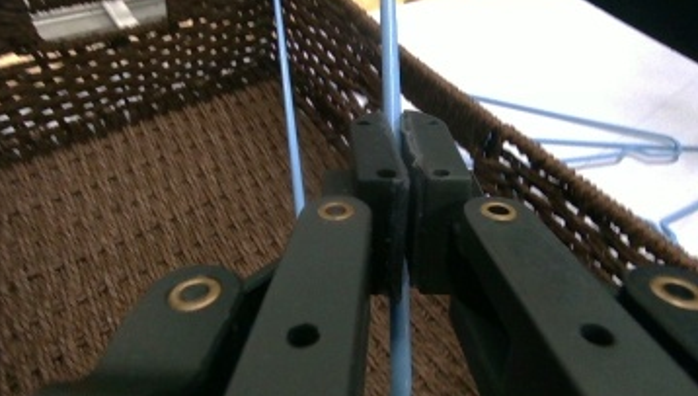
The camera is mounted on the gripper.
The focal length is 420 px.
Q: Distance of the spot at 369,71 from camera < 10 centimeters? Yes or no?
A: No
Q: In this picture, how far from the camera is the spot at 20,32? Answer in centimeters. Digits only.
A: 25.4
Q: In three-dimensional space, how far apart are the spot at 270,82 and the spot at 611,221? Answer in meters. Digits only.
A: 0.293
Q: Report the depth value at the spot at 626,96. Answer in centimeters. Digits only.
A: 47.5
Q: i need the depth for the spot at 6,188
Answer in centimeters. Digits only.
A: 27.6
